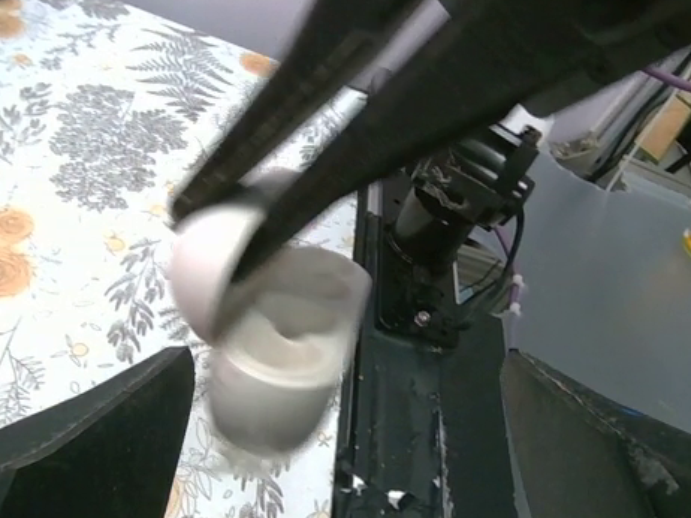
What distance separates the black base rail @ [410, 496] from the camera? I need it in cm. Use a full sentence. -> By my estimate, the black base rail @ [410, 496] is 36.7 centimeters from the camera.
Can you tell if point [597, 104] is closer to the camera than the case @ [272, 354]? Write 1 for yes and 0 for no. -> 0
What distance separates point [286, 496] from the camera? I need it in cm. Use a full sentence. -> The estimated depth of point [286, 496] from the camera is 33.8 centimeters.
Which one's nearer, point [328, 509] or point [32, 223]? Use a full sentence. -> In this photo, of point [328, 509] and point [32, 223], the one closer to the camera is point [328, 509].
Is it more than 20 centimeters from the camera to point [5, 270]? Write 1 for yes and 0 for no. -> 1
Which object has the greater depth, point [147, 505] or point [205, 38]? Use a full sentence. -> Out of point [147, 505] and point [205, 38], the one further from the camera is point [205, 38].
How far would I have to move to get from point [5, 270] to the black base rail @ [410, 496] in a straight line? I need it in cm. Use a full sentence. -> The 3D distance between point [5, 270] and the black base rail @ [410, 496] comes to 29.5 centimeters.
